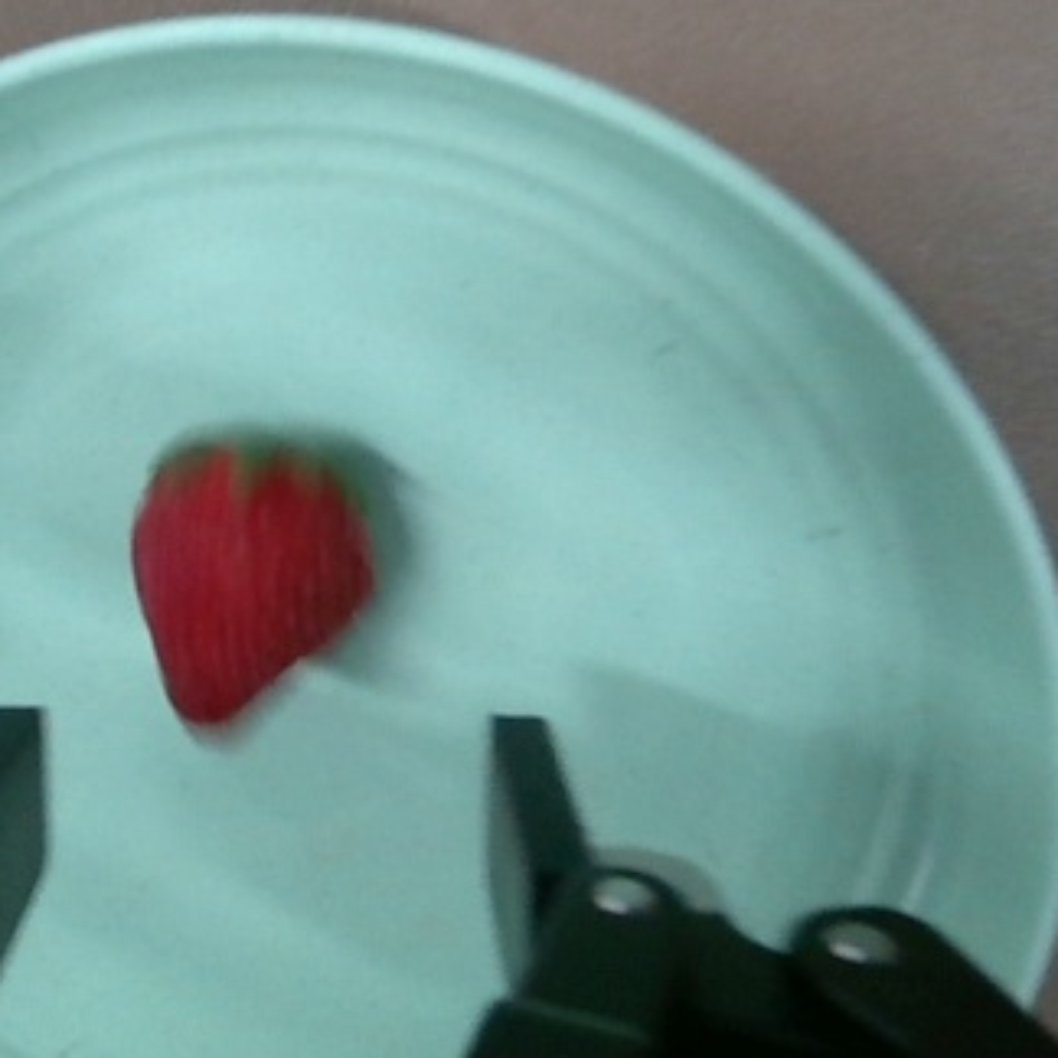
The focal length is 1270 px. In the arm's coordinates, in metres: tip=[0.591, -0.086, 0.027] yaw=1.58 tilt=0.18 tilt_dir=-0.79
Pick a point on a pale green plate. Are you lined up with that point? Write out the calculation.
Pale green plate: pixel (726, 396)
Going straight down, the gripper lands at: (298, 717)
Error right in the picture ≈ 0.059 m
Error up in the picture ≈ 0.052 m
Picture right, in the arm's axes = (cos(yaw), sin(yaw)) = (cos(1.58), sin(1.58)) = (-0.009, 1.000)
Picture up, in the arm's axes = (-sin(yaw), cos(yaw)) = (-1.000, -0.009)
Move = error right · picture right + error up · picture up = 0.059 · (-0.009, 1.000) + 0.052 · (-1.000, -0.009) = (-0.053, 0.059) m
Goal = tip + move = (0.591, -0.086) + (-0.053, 0.059) = (0.538, -0.027) m
Distance to move = √((-0.053)² + 0.059²) = 0.079 m
Lined up (within 0.02 m)? 0.079 ≥ 0.02, so no
